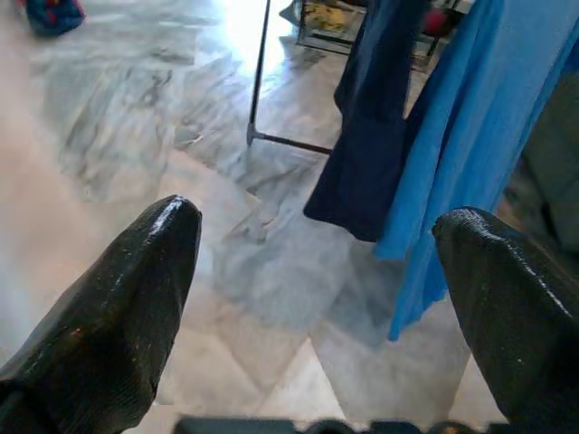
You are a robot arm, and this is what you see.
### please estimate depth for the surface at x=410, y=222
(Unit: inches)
Roughly 19.2 inches.

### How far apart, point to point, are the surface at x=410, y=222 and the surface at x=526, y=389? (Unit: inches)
17.1 inches

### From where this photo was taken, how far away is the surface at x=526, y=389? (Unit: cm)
Depth: 6.8 centimetres.

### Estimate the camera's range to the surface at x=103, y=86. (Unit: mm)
Roughly 1274 millimetres.

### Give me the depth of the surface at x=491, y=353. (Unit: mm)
Maybe 78 millimetres.

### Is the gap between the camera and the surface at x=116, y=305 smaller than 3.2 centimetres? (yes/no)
no

